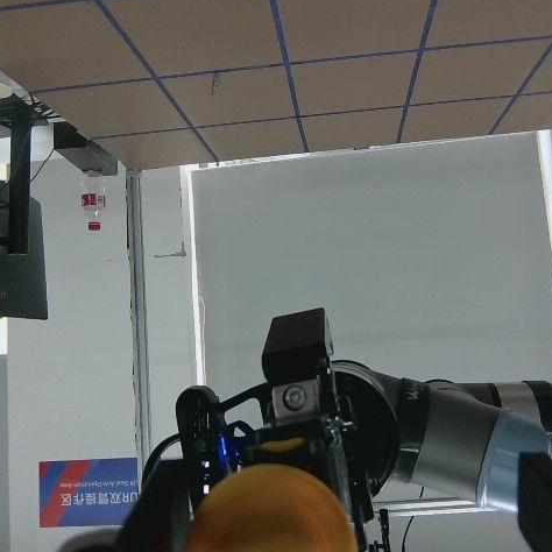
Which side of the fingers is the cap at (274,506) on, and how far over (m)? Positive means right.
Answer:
-0.021
